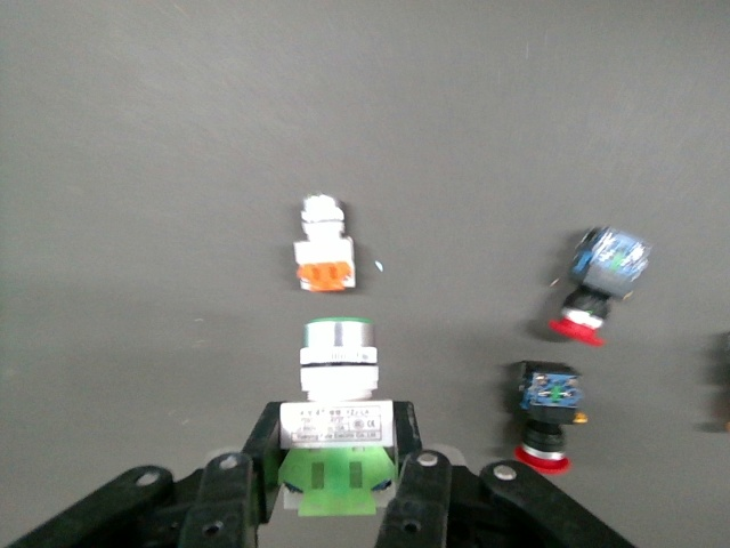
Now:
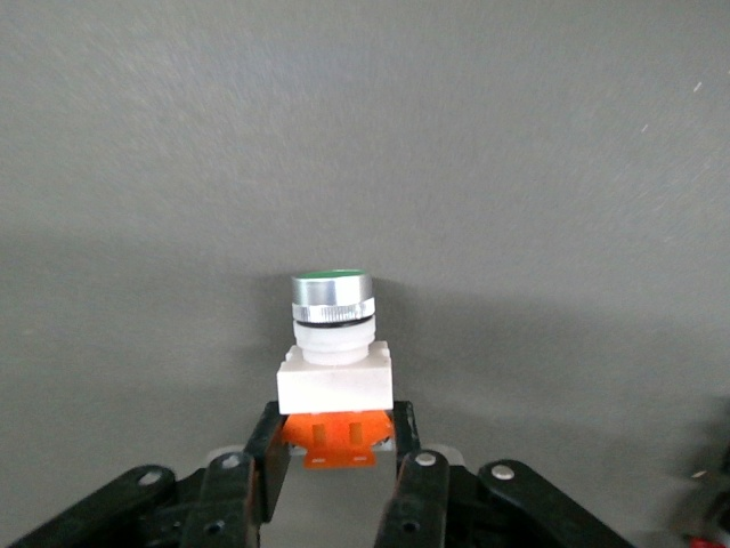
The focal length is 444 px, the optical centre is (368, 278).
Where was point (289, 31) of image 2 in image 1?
[299, 40]
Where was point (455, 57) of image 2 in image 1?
[389, 46]
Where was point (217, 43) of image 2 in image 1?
[261, 51]
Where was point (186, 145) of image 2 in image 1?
[248, 107]
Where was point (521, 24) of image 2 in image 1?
[424, 25]
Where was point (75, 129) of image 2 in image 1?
[190, 103]
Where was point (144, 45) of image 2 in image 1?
[224, 55]
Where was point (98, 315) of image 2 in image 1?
[205, 205]
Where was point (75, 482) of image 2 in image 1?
[196, 302]
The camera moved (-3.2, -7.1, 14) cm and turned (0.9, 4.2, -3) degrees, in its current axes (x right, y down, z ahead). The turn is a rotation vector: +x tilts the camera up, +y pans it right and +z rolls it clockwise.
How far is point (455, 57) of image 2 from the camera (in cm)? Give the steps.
Same point in image 1: (389, 46)
Lens distortion: small
Without the rotation = (389, 46) rotated by (-0.9, -4.2, 3) degrees = (368, 56)
Shift in x = 368 - 455 = -87 px
Pixels from centre = 368 - 368 = 0 px
Depth = (focal length * move right - pixels from centre * move ahead) / shift = (444 * (-3.2) - 0 * 14) / (-87) = (-1420.8 - 0) / (-87) = -1420.8 / (-87) = 16.3 cm
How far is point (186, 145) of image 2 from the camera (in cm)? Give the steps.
Same point in image 1: (248, 107)
Lens distortion: small
Without the rotation = (248, 107) rotated by (-0.9, -4.2, 3) degrees = (222, 104)
Shift in y = 104 - 145 = -41 px
Pixels from centre = 104 - 278 = -174 px
Depth = (focal length * move down - pixels from centre * move ahead) / shift = (444 * (-7.1) - (-174) * 14) / (-41) = (-3152.4 - (-2436)) / (-41) = -716.4 / (-41) = 17.5 cm
